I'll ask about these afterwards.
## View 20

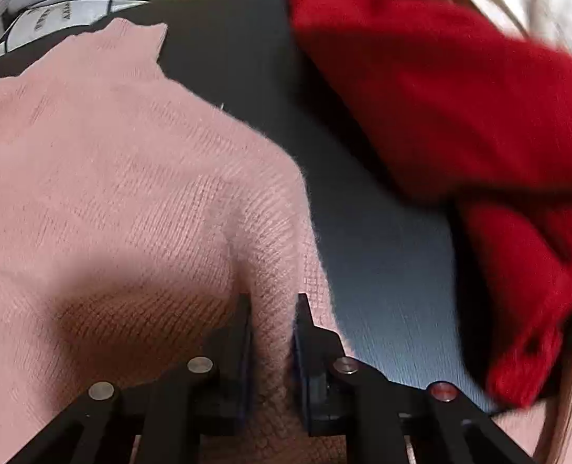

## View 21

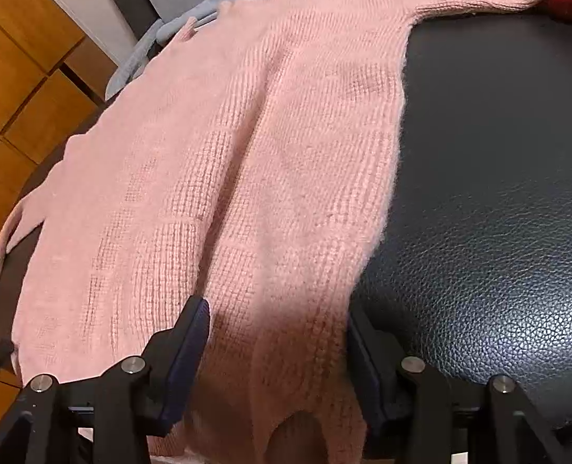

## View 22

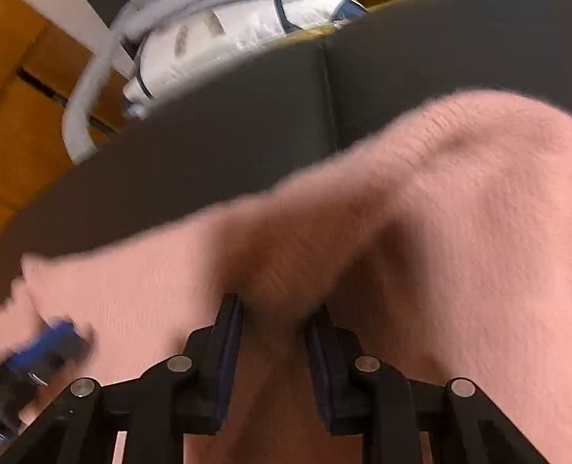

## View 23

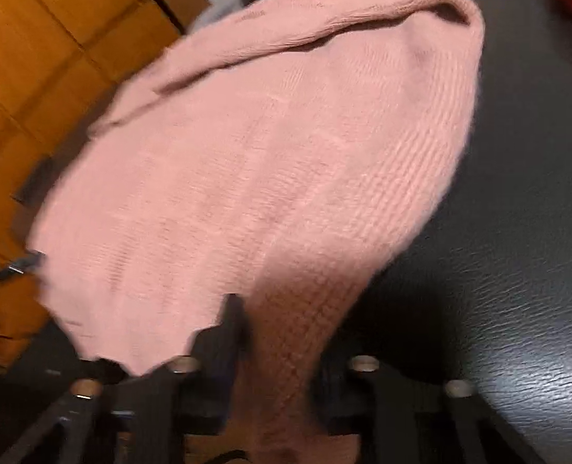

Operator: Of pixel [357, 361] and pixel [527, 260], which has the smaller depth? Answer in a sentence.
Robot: Of pixel [527, 260] and pixel [357, 361], the one nearer the lens is pixel [357, 361].
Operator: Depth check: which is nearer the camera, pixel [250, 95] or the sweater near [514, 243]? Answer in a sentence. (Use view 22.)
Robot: When pixel [250, 95] and the sweater near [514, 243] are compared by distance to the camera, the closer is the sweater near [514, 243].
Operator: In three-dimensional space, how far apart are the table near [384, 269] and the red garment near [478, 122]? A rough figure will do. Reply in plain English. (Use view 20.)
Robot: Straight-line distance, the table near [384, 269] to the red garment near [478, 122]: 9 centimeters.
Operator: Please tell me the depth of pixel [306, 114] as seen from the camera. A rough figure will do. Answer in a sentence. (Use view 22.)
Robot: Relative to the camera, pixel [306, 114] sits at a depth of 17 centimeters.
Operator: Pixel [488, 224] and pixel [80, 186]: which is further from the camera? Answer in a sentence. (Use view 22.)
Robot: Of pixel [488, 224] and pixel [80, 186], the one sitting further away is pixel [80, 186].
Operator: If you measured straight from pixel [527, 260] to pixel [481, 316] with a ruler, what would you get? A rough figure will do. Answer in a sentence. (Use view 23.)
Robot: A string stretched from pixel [527, 260] to pixel [481, 316] would measure 3 centimeters.
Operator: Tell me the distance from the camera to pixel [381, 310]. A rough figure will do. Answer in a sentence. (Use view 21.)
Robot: The distance from the camera to pixel [381, 310] is 13 centimeters.
